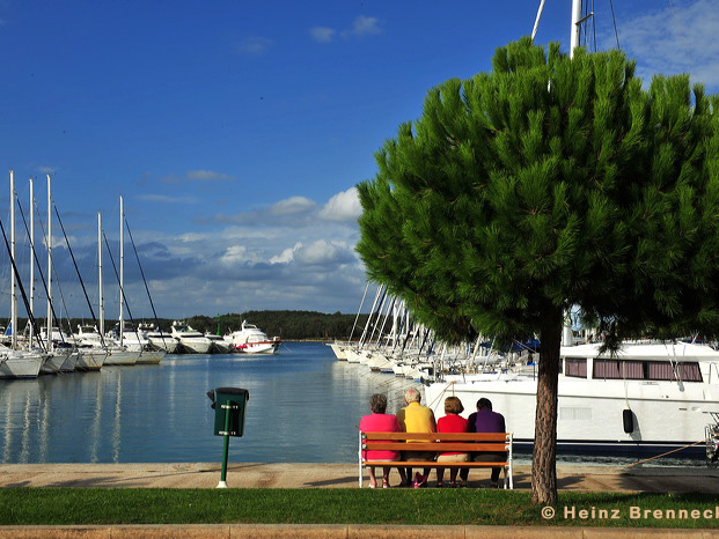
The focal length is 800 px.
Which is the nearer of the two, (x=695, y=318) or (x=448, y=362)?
(x=695, y=318)

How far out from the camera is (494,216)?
9.17 metres

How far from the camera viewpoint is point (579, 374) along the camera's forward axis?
24.2 m

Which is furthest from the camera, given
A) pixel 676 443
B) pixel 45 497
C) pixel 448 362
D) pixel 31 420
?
pixel 448 362

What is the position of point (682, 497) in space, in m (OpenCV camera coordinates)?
(4.38, 3.10, 10.87)

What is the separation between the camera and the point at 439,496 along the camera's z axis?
10.5 metres

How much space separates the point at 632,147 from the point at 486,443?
504 cm

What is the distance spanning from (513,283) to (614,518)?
9.91 ft

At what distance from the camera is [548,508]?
31.7 ft

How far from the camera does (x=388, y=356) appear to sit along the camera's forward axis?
7460cm

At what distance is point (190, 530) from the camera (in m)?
8.39

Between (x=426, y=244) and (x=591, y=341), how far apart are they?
729 inches

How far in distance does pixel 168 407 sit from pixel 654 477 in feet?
119

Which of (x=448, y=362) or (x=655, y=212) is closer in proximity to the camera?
(x=655, y=212)

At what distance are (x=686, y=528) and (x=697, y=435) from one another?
50.0 feet

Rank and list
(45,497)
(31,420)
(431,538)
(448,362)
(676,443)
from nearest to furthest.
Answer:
(431,538)
(45,497)
(676,443)
(31,420)
(448,362)

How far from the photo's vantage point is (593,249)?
29.0ft

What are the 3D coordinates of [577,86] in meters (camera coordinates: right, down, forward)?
(2.49, -2.10, 9.17)

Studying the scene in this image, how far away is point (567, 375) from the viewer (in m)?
24.5

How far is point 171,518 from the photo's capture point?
360 inches

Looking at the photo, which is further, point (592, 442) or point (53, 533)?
point (592, 442)

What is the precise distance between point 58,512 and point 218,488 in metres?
2.30

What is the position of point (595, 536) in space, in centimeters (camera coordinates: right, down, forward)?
(246, 278, 835)
